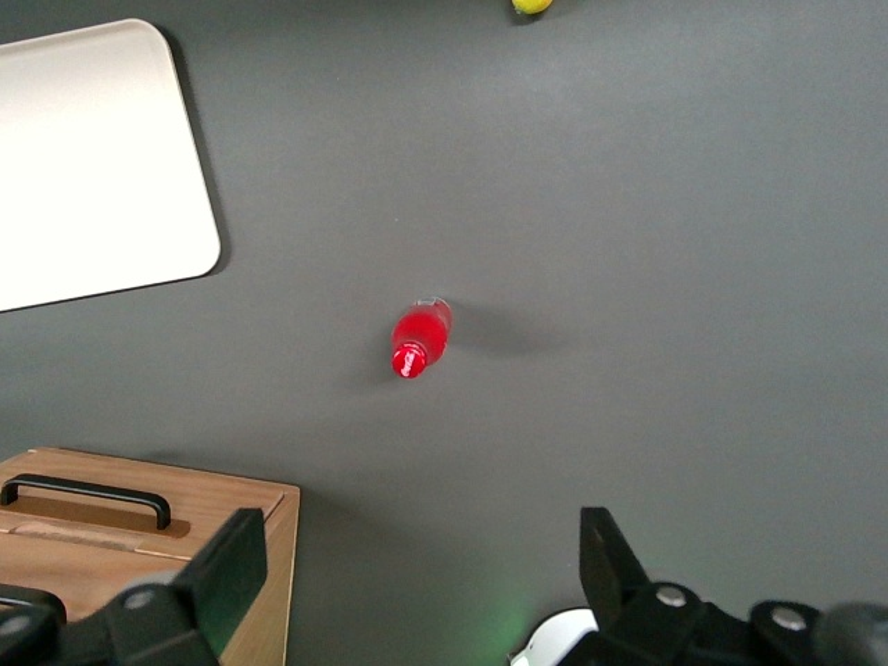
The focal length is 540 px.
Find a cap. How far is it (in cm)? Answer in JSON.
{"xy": [408, 360], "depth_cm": 43.6}
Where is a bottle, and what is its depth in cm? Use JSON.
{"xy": [421, 332], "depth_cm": 47.7}
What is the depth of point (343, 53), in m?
0.552
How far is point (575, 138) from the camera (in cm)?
56.6
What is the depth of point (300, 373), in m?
0.625
